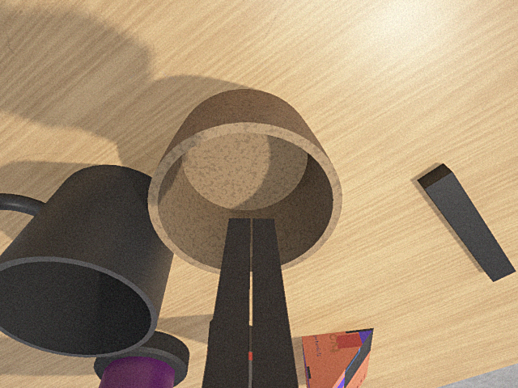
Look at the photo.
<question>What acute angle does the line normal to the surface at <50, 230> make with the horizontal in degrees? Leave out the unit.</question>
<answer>0</answer>
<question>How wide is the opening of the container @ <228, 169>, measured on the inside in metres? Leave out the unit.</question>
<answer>0.08</answer>
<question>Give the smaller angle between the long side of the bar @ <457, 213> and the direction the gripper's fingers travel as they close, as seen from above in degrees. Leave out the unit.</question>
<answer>46</answer>
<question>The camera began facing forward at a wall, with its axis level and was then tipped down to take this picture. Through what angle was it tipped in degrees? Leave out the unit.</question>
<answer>55</answer>
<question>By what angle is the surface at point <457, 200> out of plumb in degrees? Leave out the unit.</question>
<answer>90</answer>
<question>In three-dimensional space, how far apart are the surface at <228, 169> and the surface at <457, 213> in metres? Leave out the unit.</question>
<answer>0.16</answer>
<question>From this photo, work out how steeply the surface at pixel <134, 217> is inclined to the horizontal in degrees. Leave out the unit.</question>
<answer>90</answer>
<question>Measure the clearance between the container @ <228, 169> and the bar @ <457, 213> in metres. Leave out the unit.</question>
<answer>0.08</answer>
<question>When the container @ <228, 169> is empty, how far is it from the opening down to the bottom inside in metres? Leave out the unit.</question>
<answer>0.05</answer>
